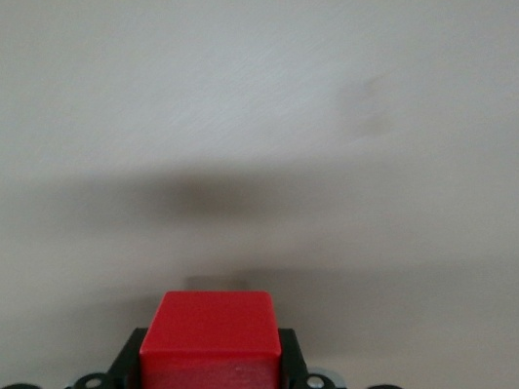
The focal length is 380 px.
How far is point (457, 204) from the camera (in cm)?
20.2
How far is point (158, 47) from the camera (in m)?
0.184
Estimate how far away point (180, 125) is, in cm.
19.1
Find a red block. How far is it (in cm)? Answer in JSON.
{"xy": [211, 350], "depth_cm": 13.1}
